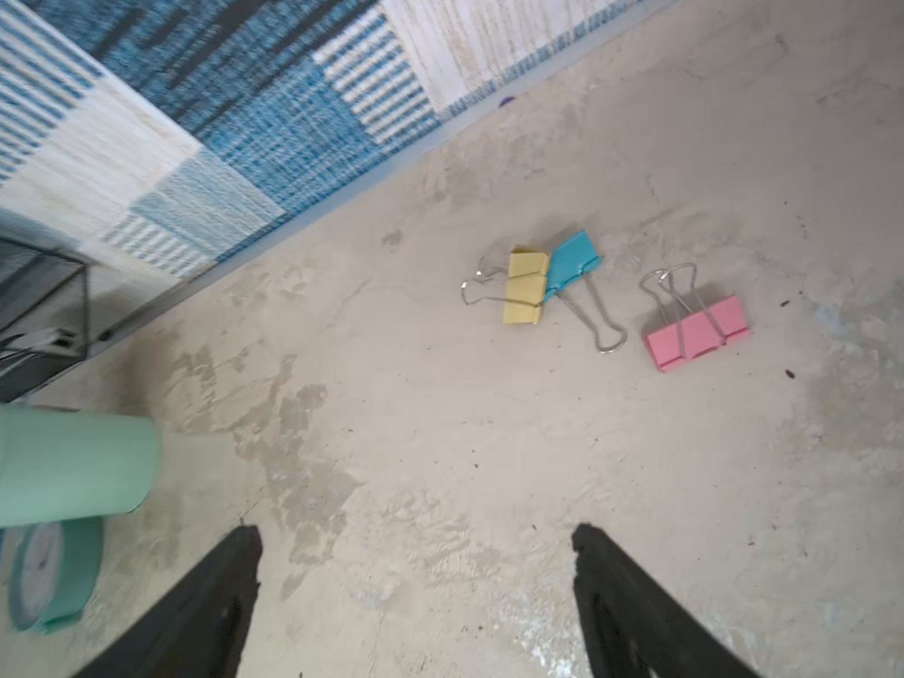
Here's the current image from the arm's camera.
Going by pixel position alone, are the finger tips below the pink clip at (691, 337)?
yes
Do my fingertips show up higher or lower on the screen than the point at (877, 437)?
lower
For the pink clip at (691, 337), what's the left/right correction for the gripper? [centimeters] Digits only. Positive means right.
16.4
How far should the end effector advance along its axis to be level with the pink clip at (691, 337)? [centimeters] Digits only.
14.4
